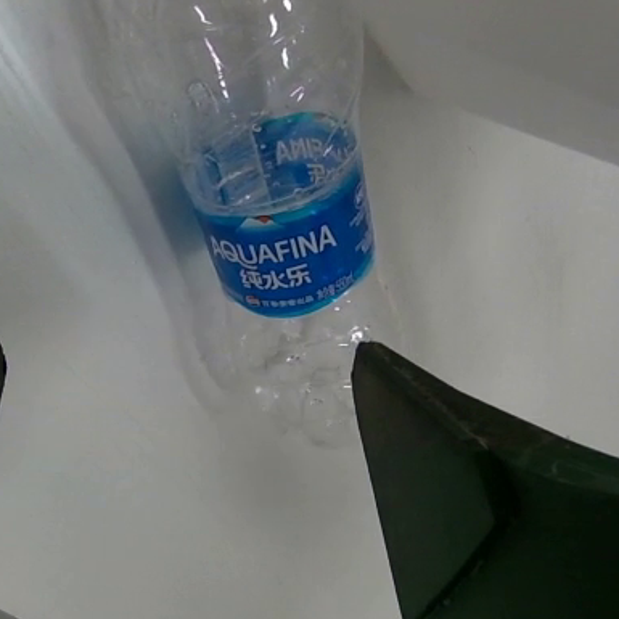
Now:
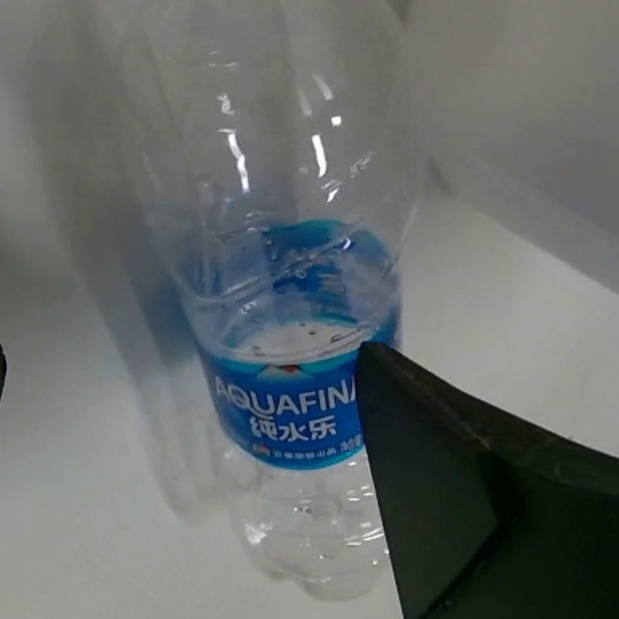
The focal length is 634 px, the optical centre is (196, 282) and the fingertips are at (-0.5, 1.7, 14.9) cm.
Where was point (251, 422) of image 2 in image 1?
[241, 274]
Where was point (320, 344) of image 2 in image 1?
[288, 197]
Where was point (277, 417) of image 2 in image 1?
[260, 266]
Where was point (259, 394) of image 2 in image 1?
[243, 246]
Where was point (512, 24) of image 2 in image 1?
out of view
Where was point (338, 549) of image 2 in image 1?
[332, 393]
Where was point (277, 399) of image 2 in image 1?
[257, 249]
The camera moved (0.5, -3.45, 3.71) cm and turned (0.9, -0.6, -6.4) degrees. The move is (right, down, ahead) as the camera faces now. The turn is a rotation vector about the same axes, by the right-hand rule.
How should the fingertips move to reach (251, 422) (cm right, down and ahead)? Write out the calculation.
In image 1: (241, 274)
Lens distortion: small
Without the rotation = (241, 274) rotated by (-0.9, 0.6, 6.4) degrees = (248, 289)
Shift in y = 289 − 422 = -133 px
Pixels from centre = 289 − 282 = 7 px
Depth = (focal length × move down − pixels from centre × move ahead) ÷ shift = (634 × (-3.45) − 7 × 3.71) ÷ (-133) = (-2187.3 − 25.97) ÷ (-133) = -2213.27 ÷ (-133) = 16.6 cm
Right of the camera = (x − centre x) × depth ÷ focal length = (251 − 196) × 16.6 ÷ 634 = 1.4 cm
Down from the camera = (y − centre y) × depth ÷ focal length = (422 − 282) × 16.6 ÷ 634 = 3.7 cm
From the fingertips = (right, down, depth) − fingertips = (1.4, 3.7, 16.6) − (-0.5, 1.7, 14.9) = (1.9, 2.0, 1.7) cm
Between the fingers? no
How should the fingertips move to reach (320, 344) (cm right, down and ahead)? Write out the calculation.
In image 1: (288, 197)
Lens distortion: small
Without the rotation = (288, 197) rotated by (-0.9, 0.6, 6.4) degrees = (303, 218)
Shift in y = 218 − 344 = -126 px
Pixels from centre = 218 − 282 = -64 px
Depth = (focal length × move down − pixels from centre × move ahead) ÷ shift = (634 × (-3.45) − (-64) × 3.71) ÷ (-126) = (-2187.3 − (-237.44)) ÷ (-126) = -1949.86 ÷ (-126) = 15.5 cm
Right of the camera = (x − centre x) × depth ÷ focal length = (320 − 196) × 15.5 ÷ 634 = 3.0 cm
Down from the camera = (y − centre y) × depth ÷ focal length = (344 − 282) × 15.5 ÷ 634 = 1.5 cm
From the fingertips = (right, down, depth) − fingertips = (3.0, 1.5, 15.5) − (-0.5, 1.7, 14.9) = (3.5, -0.2, 0.6) cm
Between the fingers? maybe
